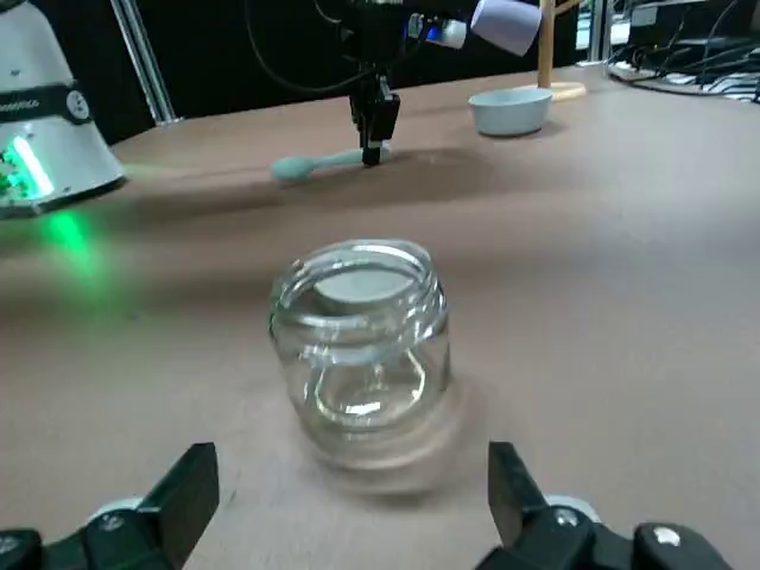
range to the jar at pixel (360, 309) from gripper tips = 6.6 centimetres.
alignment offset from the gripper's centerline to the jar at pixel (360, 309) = 0.1 centimetres left, then 3.9 centimetres up.
